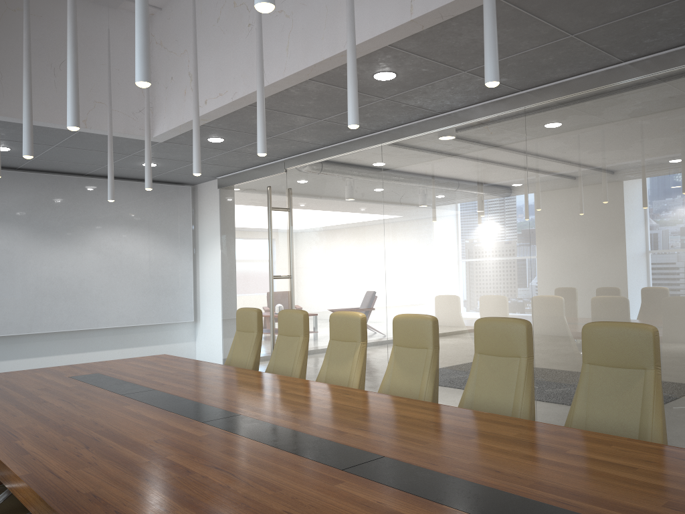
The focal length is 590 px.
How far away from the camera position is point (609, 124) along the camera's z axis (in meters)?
5.27

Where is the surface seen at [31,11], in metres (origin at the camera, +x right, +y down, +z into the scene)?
(-3.38, -2.67, 6.44)

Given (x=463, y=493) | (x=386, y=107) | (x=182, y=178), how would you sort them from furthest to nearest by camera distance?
1. (x=182, y=178)
2. (x=386, y=107)
3. (x=463, y=493)

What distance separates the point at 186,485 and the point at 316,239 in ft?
20.0

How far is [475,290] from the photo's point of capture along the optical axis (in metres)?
6.34

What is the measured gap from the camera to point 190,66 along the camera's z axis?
6.58 metres

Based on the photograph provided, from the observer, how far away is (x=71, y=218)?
9483 mm

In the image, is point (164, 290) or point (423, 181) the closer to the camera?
point (423, 181)

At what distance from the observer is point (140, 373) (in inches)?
211

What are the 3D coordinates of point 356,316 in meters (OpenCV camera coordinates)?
(0.12, 0.51, 5.14)

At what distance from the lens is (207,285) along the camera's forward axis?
10.7 metres

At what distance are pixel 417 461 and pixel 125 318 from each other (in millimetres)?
8389

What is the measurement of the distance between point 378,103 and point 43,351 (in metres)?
6.72

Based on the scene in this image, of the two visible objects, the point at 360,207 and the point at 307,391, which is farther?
the point at 360,207

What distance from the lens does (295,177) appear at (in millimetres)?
8723

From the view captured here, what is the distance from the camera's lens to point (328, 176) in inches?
321

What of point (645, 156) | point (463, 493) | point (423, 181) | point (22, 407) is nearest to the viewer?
point (463, 493)

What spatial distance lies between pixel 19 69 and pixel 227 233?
4398 millimetres

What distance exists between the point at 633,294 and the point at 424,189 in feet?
8.53

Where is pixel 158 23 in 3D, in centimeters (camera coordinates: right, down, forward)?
(-223, -283, 719)

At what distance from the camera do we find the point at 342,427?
127 inches

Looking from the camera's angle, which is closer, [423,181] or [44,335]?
[423,181]

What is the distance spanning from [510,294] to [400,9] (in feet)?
10.1
